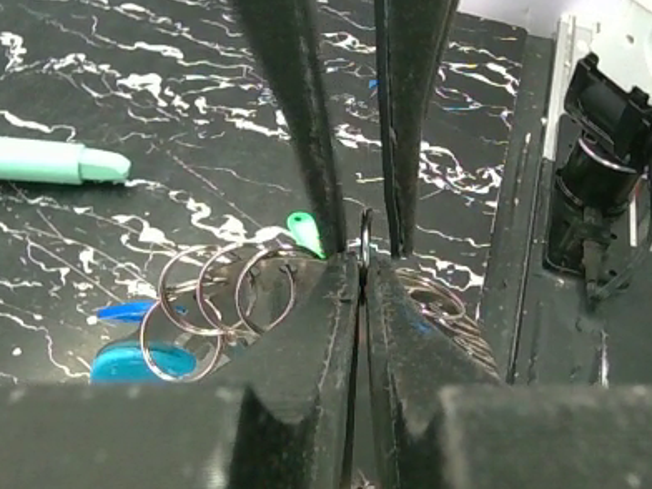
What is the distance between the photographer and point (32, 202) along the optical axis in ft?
1.718

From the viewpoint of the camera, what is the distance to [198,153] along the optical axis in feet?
1.867

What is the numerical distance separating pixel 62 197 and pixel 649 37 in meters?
0.451

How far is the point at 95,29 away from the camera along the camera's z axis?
670 mm

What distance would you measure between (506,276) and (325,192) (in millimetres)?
401

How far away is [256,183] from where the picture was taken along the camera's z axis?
55.3 centimetres

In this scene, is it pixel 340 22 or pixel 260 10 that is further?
pixel 340 22

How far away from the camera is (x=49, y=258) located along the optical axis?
19.37 inches

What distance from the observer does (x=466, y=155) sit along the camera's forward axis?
0.593m

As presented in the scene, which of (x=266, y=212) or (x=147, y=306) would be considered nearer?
(x=147, y=306)

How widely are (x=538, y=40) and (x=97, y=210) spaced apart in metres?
0.525

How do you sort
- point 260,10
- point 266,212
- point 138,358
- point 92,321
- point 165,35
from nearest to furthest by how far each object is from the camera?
1. point 260,10
2. point 138,358
3. point 92,321
4. point 266,212
5. point 165,35

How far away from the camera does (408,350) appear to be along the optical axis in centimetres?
9.1

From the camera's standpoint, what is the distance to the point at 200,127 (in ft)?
1.932

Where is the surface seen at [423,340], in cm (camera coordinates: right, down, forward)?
(1.4, 1.4, 9.4)

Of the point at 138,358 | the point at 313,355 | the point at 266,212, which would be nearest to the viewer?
the point at 313,355

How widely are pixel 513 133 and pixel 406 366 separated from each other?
0.575 m

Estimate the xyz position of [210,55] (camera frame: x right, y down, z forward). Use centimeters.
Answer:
(-11.7, -19.1, 65.6)

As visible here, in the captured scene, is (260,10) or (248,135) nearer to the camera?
(260,10)

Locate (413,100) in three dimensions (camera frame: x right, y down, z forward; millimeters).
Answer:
(17, -29, 127)

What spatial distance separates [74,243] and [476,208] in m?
0.323

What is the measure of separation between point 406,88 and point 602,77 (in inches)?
15.44

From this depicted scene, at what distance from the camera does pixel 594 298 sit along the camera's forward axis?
502 mm
